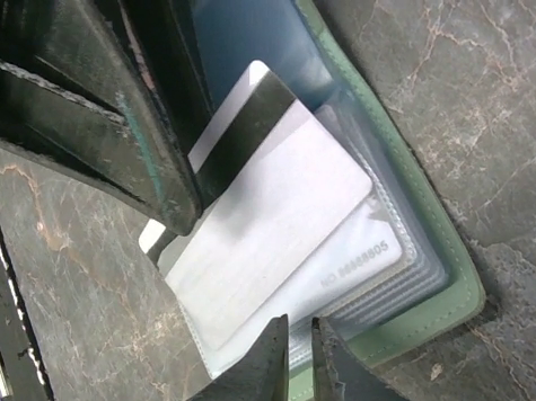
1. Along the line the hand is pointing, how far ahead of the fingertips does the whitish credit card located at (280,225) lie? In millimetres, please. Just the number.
26
